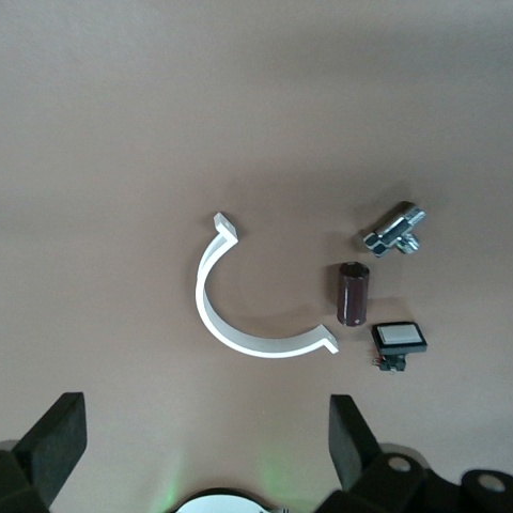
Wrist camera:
When passing the white curved bracket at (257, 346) over to the dark cylinder at (354, 275), does the object travel rightward in the photo?
(1) yes
(2) no
(1)
If the picture were reflected across its vertical centre line, is the dark cylinder at (354, 275) then to the right or left of the white curved bracket?
(1) left
(2) right
(1)
